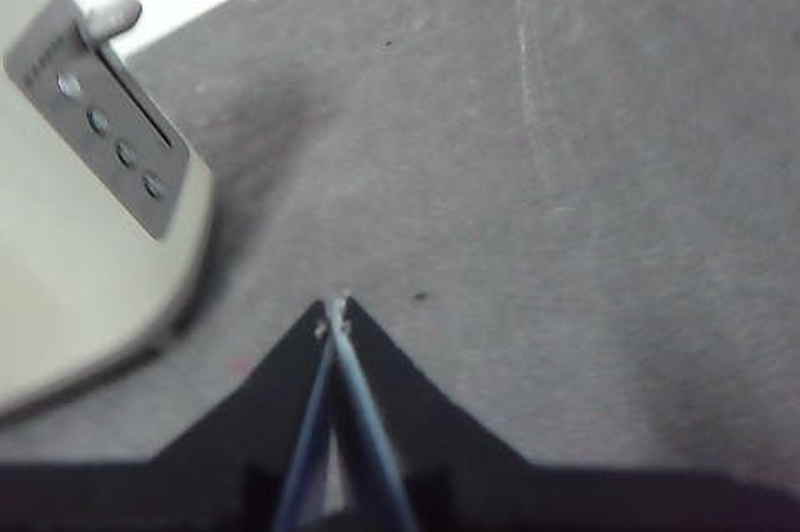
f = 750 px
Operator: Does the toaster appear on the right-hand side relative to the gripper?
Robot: No.
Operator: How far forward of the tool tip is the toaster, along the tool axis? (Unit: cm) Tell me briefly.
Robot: Still 18.9 centimeters.
